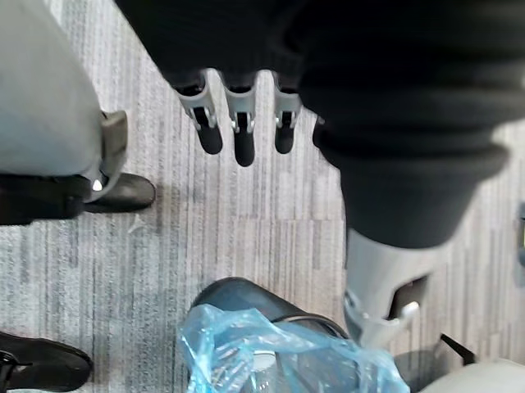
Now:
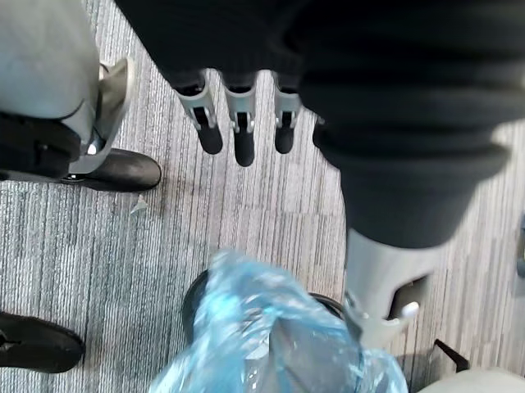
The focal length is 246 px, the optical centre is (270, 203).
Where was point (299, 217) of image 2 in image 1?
[294, 224]
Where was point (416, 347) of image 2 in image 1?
[421, 343]
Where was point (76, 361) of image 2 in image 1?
[86, 379]
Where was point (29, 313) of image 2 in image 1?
[38, 335]
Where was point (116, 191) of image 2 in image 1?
[113, 212]
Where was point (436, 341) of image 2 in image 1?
[442, 335]
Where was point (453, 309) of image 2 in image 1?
[456, 303]
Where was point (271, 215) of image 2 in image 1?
[266, 224]
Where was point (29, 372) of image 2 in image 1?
[42, 392]
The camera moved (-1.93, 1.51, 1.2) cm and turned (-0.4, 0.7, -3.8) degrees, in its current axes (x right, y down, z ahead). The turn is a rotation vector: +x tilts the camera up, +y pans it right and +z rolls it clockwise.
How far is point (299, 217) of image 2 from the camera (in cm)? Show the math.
Same point in image 1: (294, 224)
Lens distortion: small
With the camera's turn undone = (294, 224) rotated by (0.4, -0.7, 3.8) degrees = (290, 224)
Shift in x = 290 - 299 = -9 px, too small to triangulate
Depth ~ 52.4 cm
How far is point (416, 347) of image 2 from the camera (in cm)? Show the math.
Same point in image 1: (421, 343)
Lens distortion: small
With the camera's turn undone = (421, 343) rotated by (0.4, -0.7, 3.8) degrees = (407, 349)
Shift in x = 407 - 416 = -9 px, too small to triangulate
Depth ~ 72.3 cm
